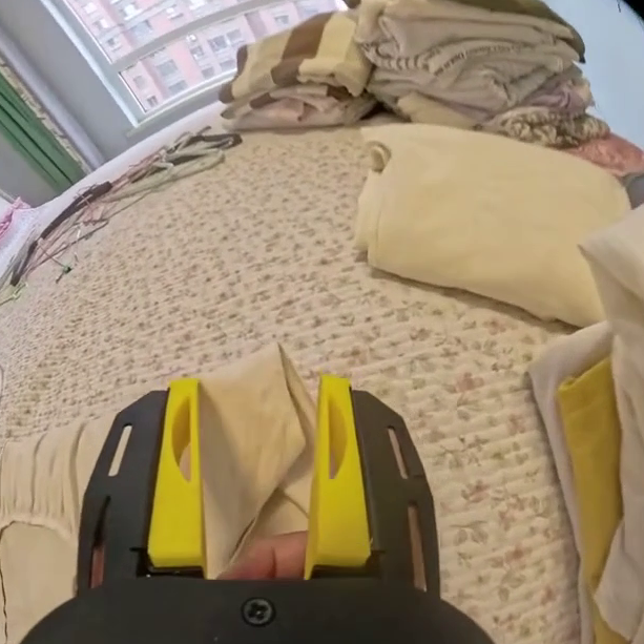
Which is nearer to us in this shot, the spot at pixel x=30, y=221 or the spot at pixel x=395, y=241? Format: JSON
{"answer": "spot at pixel x=395, y=241"}
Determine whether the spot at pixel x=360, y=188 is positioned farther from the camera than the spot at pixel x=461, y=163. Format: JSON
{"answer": true}
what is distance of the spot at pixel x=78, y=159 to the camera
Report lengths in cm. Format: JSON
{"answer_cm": 151.4}
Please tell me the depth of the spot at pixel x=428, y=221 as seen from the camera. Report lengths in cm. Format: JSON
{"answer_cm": 25.1}
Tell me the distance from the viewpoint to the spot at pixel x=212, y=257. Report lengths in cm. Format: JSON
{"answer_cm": 38.7}
